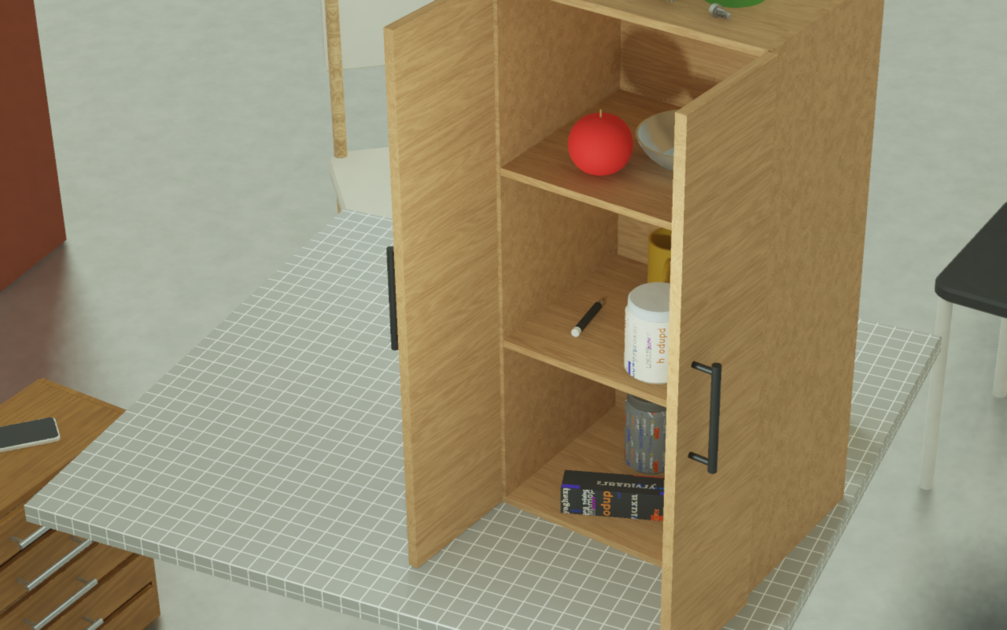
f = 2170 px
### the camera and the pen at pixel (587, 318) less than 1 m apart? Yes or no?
No.

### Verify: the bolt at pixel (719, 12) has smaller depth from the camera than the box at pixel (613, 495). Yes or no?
Yes.

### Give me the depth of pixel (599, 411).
Around 3.03 m.

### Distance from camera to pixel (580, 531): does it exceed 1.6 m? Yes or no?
Yes.

